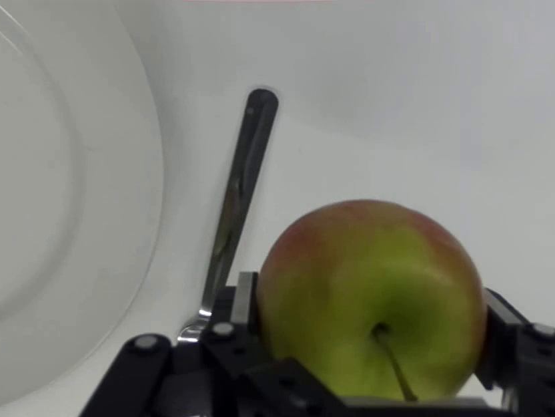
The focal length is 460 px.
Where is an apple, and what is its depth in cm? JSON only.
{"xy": [368, 288], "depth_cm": 12.5}
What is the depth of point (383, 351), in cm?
13.0
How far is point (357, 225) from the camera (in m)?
0.132
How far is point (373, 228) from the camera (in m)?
0.131
